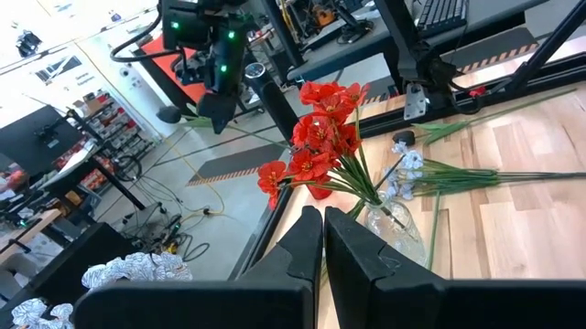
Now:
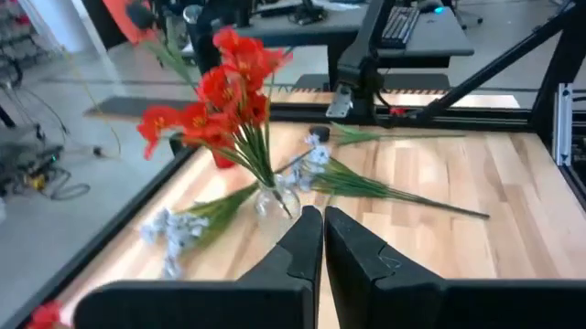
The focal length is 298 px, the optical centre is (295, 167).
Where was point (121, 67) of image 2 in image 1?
[205, 135]
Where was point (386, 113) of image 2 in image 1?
[468, 97]
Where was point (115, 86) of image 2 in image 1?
[205, 152]
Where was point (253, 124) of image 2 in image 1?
[348, 153]
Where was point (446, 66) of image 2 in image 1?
[522, 22]
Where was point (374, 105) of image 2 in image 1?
[452, 93]
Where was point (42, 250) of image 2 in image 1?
hidden
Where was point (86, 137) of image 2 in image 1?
[195, 202]
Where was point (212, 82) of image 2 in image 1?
[305, 130]
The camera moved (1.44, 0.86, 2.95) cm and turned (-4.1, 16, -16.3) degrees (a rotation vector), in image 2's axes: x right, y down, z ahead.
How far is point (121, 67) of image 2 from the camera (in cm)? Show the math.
In image 1: (205, 135)
Lens distortion: small
With the camera's turn undone = (205, 135) rotated by (4.1, -16, 16.3) degrees = (121, 67)
Parallax in x = 121 - 121 = 0 px, too small to triangulate
Depth by eye ~ 439.0 cm
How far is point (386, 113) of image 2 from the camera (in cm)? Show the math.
In image 1: (468, 97)
Lens distortion: small
With the camera's turn undone = (468, 97) rotated by (4.1, -16, 16.3) degrees = (386, 119)
Parallax in y = 119 - 113 = 6 px, too small to triangulate
Depth by eye ~ 71.1 cm
